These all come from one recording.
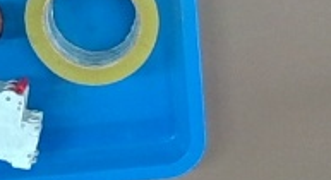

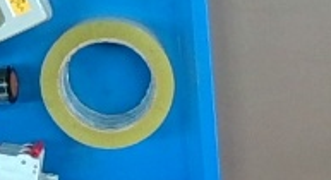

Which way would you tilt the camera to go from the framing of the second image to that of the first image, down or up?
down

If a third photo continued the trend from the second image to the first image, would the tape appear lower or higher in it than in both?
higher

